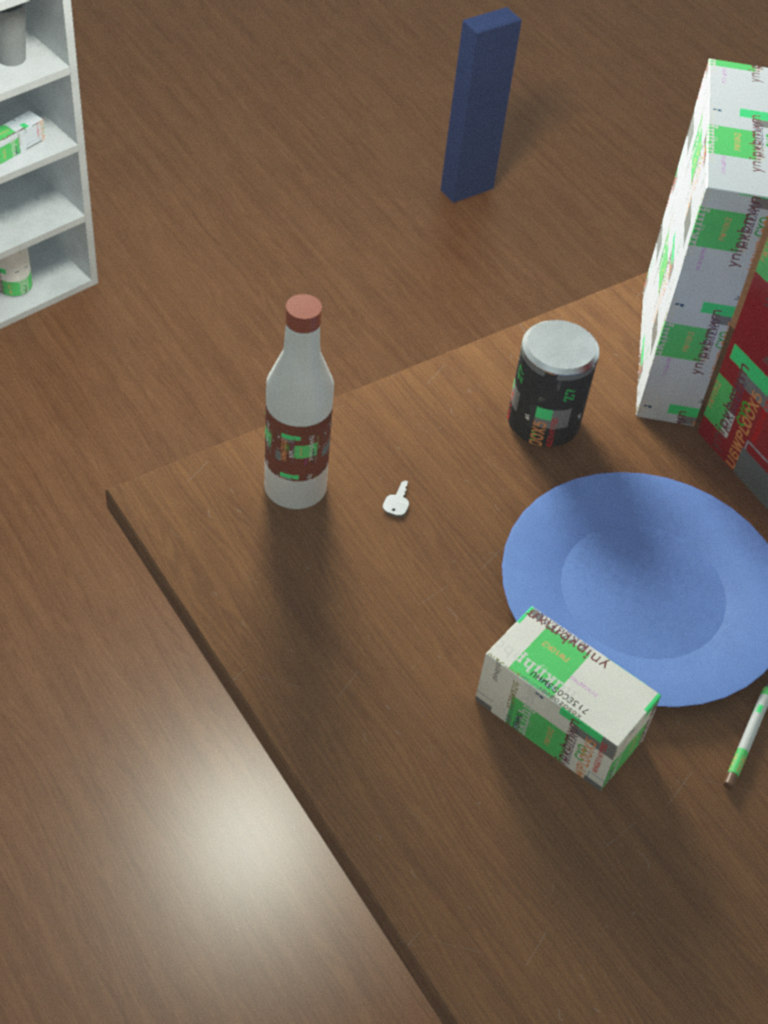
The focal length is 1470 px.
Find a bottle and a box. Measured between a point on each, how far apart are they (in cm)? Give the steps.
Bottle: pixel (298, 411), depth: about 128.2 cm
Box: pixel (566, 697), depth: about 118.9 cm
Gap across the image: about 32.6 cm
Depth gap = 128.2 - 118.9 = 9.3 cm
Straight-line distance = sqrt(gap across the image^2 + depth gap^2) = sqrt(32.6^2 + 9.3^2) = 33.9 cm
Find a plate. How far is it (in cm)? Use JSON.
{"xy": [647, 581], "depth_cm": 135.8}
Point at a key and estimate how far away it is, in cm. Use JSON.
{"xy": [397, 502], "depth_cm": 139.6}
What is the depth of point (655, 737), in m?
1.257
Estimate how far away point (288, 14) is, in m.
3.546
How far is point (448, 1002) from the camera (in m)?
1.096
